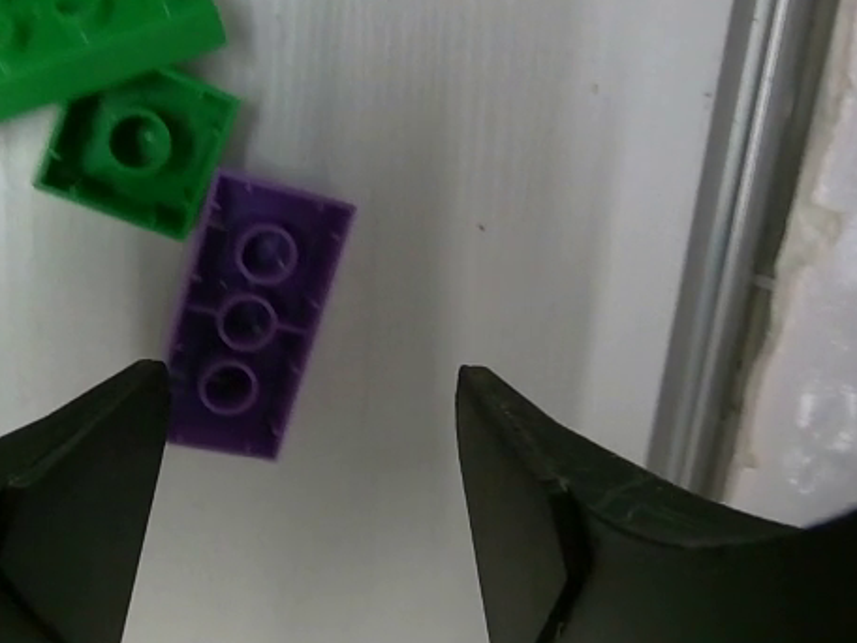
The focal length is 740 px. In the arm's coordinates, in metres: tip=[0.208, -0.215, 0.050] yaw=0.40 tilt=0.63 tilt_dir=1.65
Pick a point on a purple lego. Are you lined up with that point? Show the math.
Purple lego: pixel (267, 249)
Going straight down, the gripper lands at: (293, 347)
Offset right in the picture ≈ -0.005 m
Offset up in the picture ≈ 0.023 m
Picture right, in the arm's axes = (cos(yaw), sin(yaw)) = (cos(0.40), sin(0.40)) = (0.921, 0.389)
Picture up, in the arm's axes = (-sin(yaw), cos(yaw)) = (-0.389, 0.921)
Move = offset right * picture right + offset up * picture up = -0.005 * (0.921, 0.389) + 0.023 * (-0.389, 0.921) = (-0.014, 0.019) m
Goal = tip + move = (0.208, -0.215) + (-0.014, 0.019) = (0.194, -0.196) m
Length of the move = sqrt((-0.014)^2 + 0.019^2) = 0.024 m
Lined up (within 0.02 m)? 0.024 >= 0.02, so no
